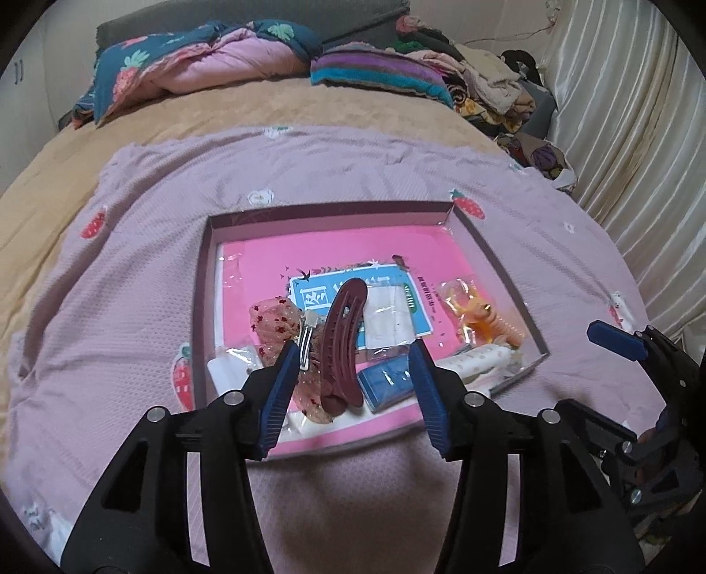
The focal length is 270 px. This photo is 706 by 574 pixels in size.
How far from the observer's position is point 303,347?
0.629ft

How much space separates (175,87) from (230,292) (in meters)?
1.022

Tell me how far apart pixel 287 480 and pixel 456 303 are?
0.721 ft

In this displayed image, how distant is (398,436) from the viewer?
0.184 meters

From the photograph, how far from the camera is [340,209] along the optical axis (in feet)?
0.973

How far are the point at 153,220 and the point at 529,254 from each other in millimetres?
524

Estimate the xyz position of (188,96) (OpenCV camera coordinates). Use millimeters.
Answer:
(-610, -691, 694)

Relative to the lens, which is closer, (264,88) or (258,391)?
(258,391)

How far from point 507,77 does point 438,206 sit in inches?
66.59

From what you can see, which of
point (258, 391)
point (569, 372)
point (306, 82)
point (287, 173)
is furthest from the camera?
point (306, 82)

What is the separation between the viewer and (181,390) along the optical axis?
0.174 metres

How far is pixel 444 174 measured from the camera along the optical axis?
0.451 m

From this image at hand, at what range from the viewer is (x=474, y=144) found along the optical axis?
644mm

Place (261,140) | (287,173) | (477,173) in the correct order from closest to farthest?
(287,173)
(261,140)
(477,173)

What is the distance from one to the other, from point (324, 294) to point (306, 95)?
75.8 cm

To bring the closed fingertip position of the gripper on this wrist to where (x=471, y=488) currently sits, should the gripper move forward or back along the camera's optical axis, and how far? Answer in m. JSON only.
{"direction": "back", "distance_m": 0.086}

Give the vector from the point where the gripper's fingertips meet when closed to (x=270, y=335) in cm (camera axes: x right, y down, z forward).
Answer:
(-6.1, 0.5, 6.4)

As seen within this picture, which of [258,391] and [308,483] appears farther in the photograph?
[308,483]

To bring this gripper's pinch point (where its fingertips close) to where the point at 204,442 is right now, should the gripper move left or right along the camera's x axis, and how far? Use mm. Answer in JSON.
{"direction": "left", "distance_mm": 39}

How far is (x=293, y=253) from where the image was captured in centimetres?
28.2

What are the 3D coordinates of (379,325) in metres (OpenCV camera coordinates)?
(0.022, 0.035, 0.218)

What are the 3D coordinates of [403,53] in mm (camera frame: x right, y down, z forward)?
(321, -1430, 1236)

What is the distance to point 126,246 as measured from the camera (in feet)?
0.755

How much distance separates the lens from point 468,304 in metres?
0.253

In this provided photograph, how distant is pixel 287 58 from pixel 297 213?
3.251 ft

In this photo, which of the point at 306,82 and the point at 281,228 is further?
the point at 306,82

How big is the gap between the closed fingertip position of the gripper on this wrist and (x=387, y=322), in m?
0.093
